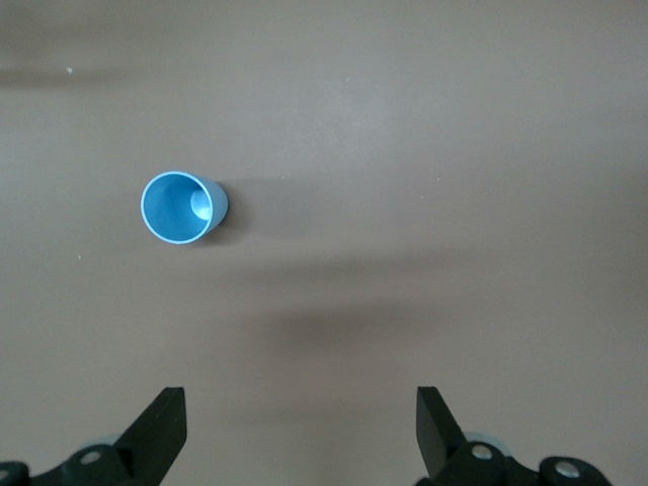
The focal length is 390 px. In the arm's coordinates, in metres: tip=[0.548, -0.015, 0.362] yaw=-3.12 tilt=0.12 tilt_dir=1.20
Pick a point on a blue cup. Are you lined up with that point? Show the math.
Blue cup: at (183, 203)
Where the gripper would land: (331, 240)
Error right in the picture ≈ -0.188 m
Error up in the picture ≈ 0.055 m
Picture right, in the arm's axes = (cos(yaw), sin(yaw)) = (cos(-3.12), sin(-3.12)) = (-1.000, -0.022)
Picture up, in the arm's axes = (-sin(yaw), cos(yaw)) = (0.022, -1.000)
Move = error right × picture right + error up × picture up = -0.188 × (-1.000, -0.022) + 0.055 × (0.022, -1.000) = (0.189, -0.051) m
Goal = tip + move = (0.548, -0.015) + (0.189, -0.051) = (0.737, -0.066) m
Distance to move = √(0.189² + (-0.051)²) = 0.196 m
Lined up (within 0.02 m)? 0.196 ≥ 0.02, so no
